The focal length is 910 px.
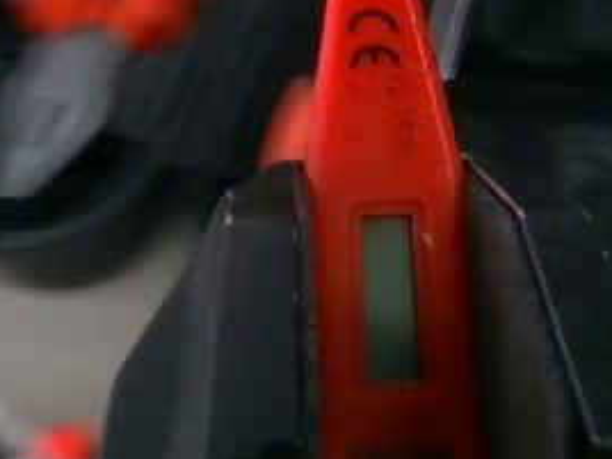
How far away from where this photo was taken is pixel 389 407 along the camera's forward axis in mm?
79

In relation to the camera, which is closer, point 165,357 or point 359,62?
point 165,357

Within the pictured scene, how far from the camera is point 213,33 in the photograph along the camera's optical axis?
0.693 ft

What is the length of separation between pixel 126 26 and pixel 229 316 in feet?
0.542

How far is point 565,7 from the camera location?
213 millimetres

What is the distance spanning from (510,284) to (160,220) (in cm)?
13.4

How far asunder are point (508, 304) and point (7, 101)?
0.170 metres

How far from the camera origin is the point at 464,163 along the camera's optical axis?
0.293 feet

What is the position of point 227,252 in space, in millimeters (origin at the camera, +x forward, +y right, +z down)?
(76, -7, 2)

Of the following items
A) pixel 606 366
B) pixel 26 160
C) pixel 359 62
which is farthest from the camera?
pixel 26 160

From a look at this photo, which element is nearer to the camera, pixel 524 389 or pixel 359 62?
pixel 524 389

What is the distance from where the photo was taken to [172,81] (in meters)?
0.206

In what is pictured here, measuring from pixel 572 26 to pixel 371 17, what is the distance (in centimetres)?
12.9

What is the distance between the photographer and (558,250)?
0.238ft

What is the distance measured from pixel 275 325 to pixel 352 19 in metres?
0.041

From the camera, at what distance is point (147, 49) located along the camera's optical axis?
0.706 feet

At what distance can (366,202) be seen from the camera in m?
0.084

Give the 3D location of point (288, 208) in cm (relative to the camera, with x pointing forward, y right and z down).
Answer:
(8.1, -0.2, -0.2)

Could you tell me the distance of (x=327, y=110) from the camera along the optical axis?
9.0 cm

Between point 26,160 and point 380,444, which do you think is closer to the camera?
point 380,444

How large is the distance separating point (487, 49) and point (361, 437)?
0.151m

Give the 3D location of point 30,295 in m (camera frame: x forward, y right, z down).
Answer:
(0.214, -0.064, 0.015)

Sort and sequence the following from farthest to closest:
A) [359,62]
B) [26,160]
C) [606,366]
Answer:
[26,160] > [359,62] > [606,366]
